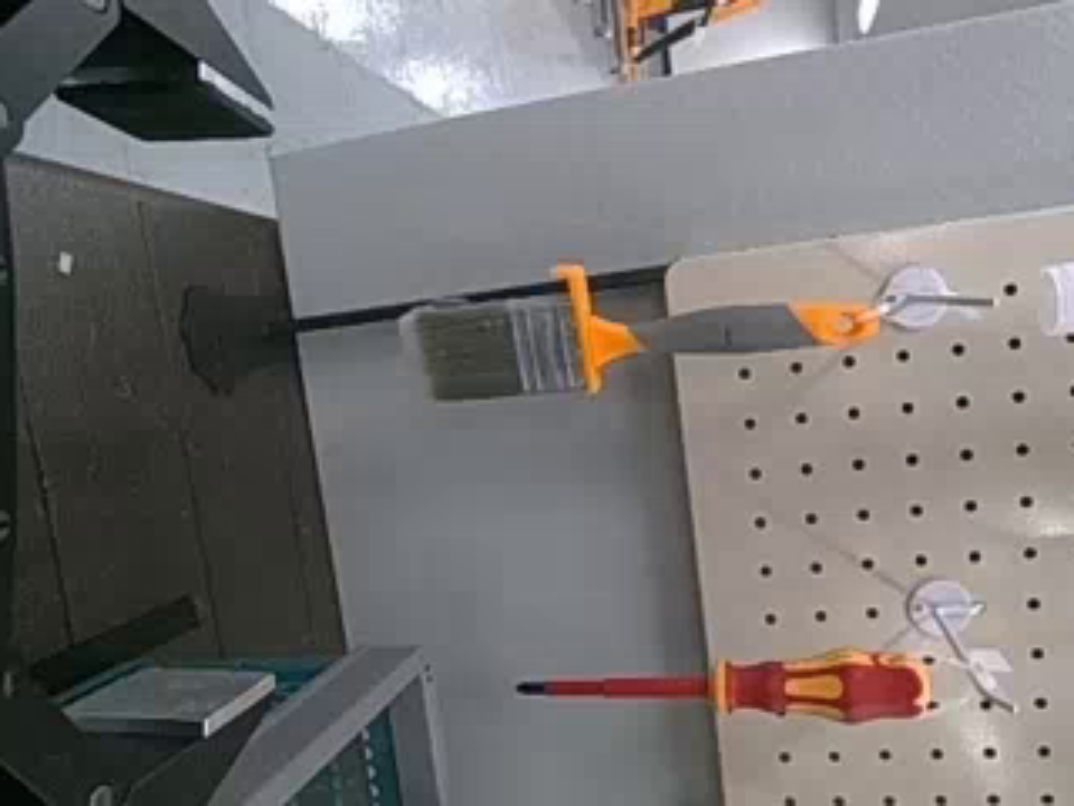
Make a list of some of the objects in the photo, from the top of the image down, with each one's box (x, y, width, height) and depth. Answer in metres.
orange gray paintbrush: [403, 265, 590, 135], 0.373 m
white pegboard hook: [876, 265, 121, 64], 0.390 m
white pegboard hook: [906, 578, 111, 137], 0.409 m
gray metal frame: [211, 648, 235, 158], 0.272 m
red yellow screwdriver: [517, 648, 416, 77], 0.331 m

